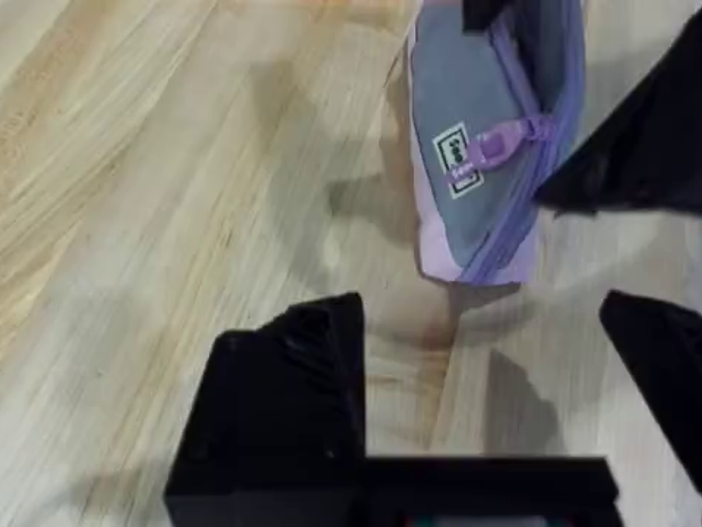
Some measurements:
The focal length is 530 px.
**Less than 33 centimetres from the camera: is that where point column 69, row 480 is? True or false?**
true

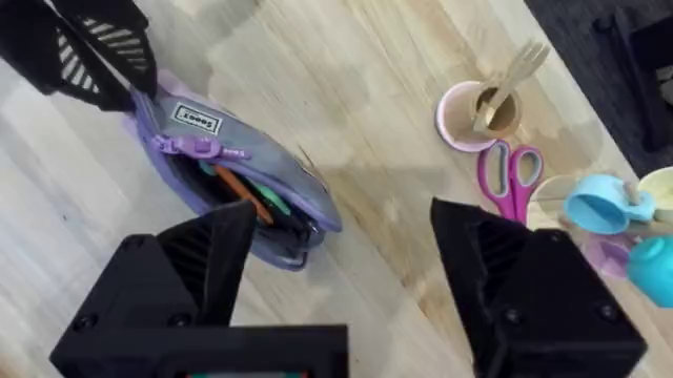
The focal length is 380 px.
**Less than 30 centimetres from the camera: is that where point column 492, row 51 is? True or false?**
false

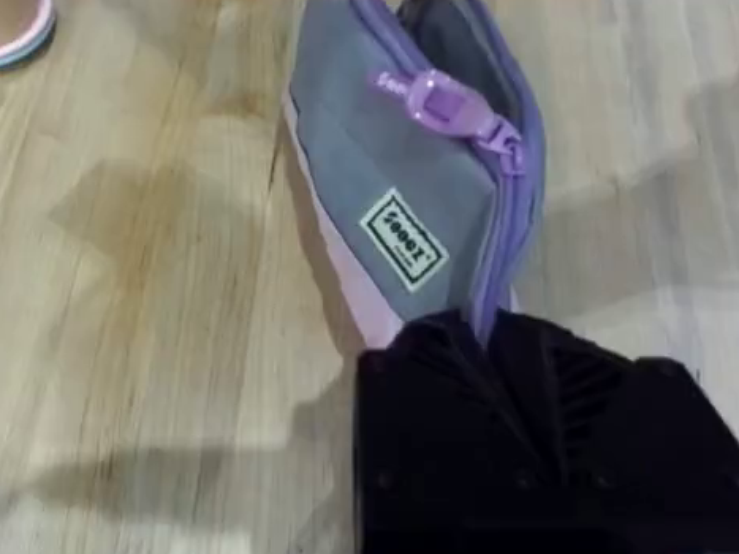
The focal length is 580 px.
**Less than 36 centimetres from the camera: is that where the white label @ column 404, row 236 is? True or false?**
true

